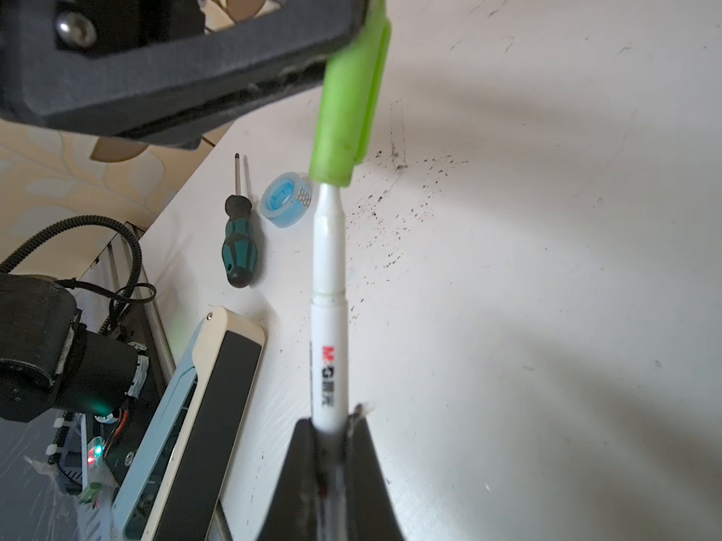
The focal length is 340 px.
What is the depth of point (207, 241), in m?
0.404
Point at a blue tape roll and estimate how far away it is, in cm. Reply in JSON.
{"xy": [285, 199], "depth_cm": 35.2}
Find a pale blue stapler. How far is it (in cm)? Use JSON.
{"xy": [193, 421], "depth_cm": 22.4}
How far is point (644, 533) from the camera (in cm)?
12.8
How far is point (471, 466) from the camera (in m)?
0.166
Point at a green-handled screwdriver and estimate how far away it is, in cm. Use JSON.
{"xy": [239, 241], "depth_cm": 31.9}
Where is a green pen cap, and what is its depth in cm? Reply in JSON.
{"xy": [349, 103], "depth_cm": 8.1}
